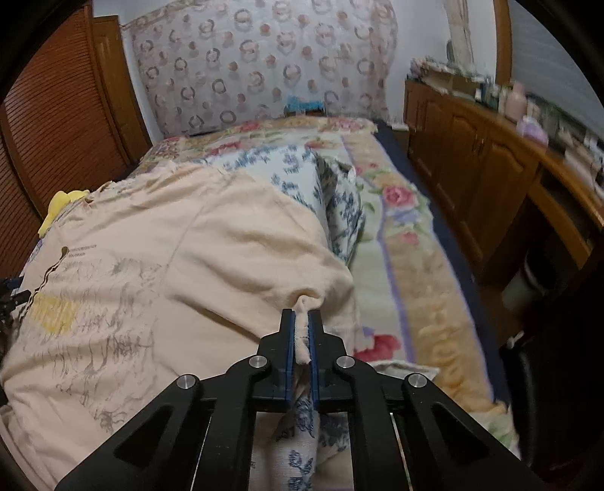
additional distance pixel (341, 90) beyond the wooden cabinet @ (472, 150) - 26 inches.
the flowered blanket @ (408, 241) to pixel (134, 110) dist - 89 inches.
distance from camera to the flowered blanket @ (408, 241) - 21 inches.
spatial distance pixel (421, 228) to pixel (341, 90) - 61 inches.
